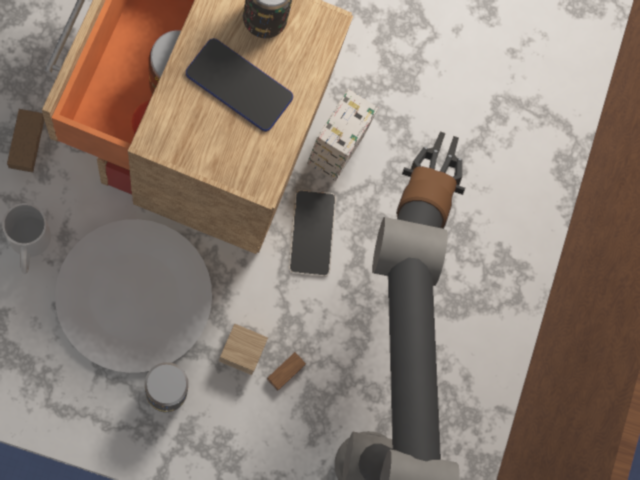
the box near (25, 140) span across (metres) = 0.04
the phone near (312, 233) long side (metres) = 0.14
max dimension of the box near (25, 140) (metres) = 0.10
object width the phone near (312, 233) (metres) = 0.07
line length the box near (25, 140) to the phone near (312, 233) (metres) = 0.49
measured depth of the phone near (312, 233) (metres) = 2.25
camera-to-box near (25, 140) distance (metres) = 2.21
